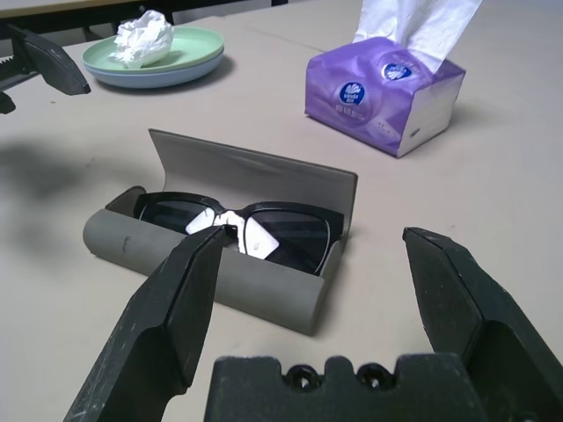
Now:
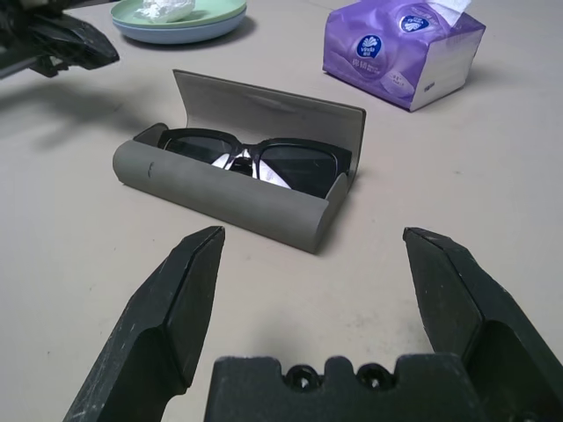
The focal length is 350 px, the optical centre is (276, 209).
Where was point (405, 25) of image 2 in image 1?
[387, 73]
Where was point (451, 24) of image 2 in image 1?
[433, 71]
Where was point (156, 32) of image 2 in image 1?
[130, 77]
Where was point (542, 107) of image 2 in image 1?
[525, 149]
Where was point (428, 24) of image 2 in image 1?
[411, 72]
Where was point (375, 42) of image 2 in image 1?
[358, 89]
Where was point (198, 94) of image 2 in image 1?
[176, 152]
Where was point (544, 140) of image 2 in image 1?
[533, 185]
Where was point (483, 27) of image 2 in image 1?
[463, 72]
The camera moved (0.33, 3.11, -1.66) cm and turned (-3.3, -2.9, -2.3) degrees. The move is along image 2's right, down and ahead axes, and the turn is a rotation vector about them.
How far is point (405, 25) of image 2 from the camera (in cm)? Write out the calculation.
In image 1: (387, 73)
Lens distortion: small
Without the rotation = (387, 73) rotated by (3.3, 2.9, 2.3) degrees = (416, 52)
Parallax in y = 52 − 25 = 27 px
Pixels from centre = 52 − 209 = -157 px
Depth = (focal length × move down − pixels from centre × move ahead) ÷ parallax = (350 × 3.11 − (-157) × (-1.66)) ÷ 27 = (1088.5 − 260.62) ÷ 27 = 827.88 ÷ 27 = 30.7 cm
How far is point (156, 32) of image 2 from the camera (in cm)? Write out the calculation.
In image 1: (130, 77)
Lens distortion: small
Without the rotation = (130, 77) rotated by (3.3, 2.9, 2.3) degrees = (153, 51)
Parallax in y = 51 − 32 = 19 px
Pixels from centre = 51 − 209 = -158 px
Depth = (focal length × move down − pixels from centre × move ahead) ÷ parallax = (350 × 3.11 − (-158) × (-1.66)) ÷ 19 = (1088.5 − 262.28) ÷ 19 = 826.22 ÷ 19 = 43.5 cm
